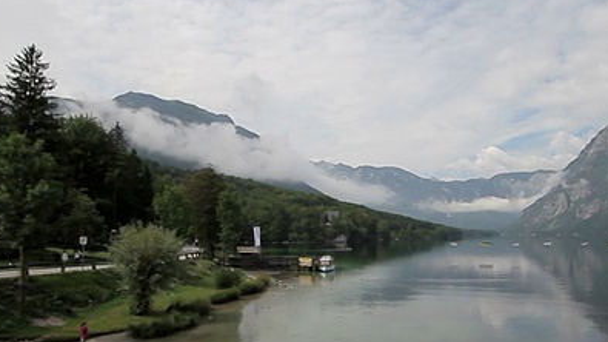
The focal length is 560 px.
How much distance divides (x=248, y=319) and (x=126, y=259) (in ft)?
49.9

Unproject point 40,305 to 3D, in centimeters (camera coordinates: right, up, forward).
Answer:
(-2408, -1239, 5152)

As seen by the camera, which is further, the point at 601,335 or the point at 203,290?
the point at 203,290

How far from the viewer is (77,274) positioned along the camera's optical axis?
208 ft

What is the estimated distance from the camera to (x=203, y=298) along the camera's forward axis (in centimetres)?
6969

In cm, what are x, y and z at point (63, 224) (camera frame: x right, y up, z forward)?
(-2350, -527, 5544)

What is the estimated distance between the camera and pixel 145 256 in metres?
54.7

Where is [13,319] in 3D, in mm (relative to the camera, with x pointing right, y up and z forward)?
(-24121, -12376, 46699)

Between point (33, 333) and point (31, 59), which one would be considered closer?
point (33, 333)

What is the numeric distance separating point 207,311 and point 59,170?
22.7 metres

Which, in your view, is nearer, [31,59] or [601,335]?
[601,335]

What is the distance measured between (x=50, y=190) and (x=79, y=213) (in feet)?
76.2

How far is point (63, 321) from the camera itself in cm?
5141

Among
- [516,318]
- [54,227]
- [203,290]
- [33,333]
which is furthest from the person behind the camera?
[203,290]

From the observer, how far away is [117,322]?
51.6m

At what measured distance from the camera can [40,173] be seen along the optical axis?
50571 millimetres

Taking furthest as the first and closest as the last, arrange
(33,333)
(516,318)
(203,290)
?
(203,290)
(516,318)
(33,333)

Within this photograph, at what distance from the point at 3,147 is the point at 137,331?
1948cm

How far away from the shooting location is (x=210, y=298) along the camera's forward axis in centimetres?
7191

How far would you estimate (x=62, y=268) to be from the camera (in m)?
63.1

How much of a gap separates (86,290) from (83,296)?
190 centimetres

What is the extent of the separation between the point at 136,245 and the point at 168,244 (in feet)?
10.3

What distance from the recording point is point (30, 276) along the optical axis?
182ft
